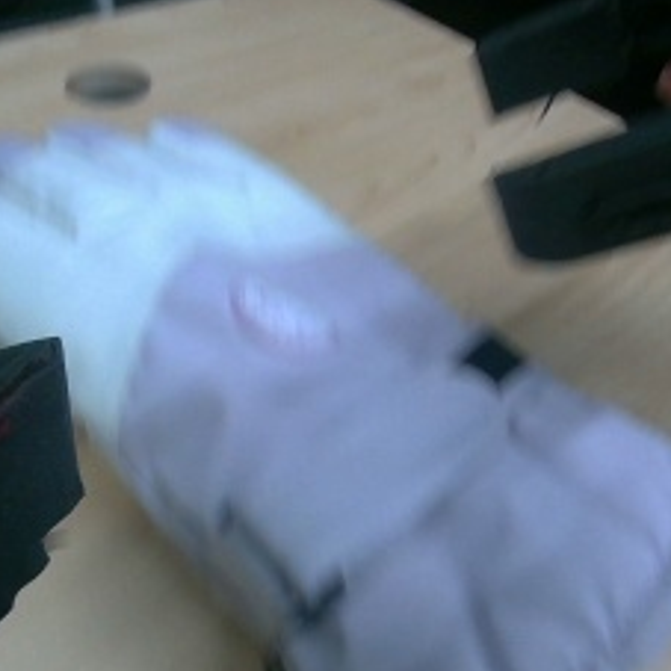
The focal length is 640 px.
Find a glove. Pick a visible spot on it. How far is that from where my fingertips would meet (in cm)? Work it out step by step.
Where the fingertips would meet: pixel (383, 385), depth ≈ 11.4 cm
Glove: pixel (436, 518), depth ≈ 14.4 cm
Ahead = object depth - fingertip depth = 14.4 - 11.4 = 3.0 cm
Right of the fingertips ≈ 1.5 cm
Down from the fingertips ≈ 3.2 cm
Distance = sqrt(ahead^2 + right^2 + down^2) = sqrt(3.0^2 + 1.5^2 + 3.2^2) = 4.6 cm
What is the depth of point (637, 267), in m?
0.316
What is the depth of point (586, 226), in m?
0.134
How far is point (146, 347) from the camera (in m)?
0.162
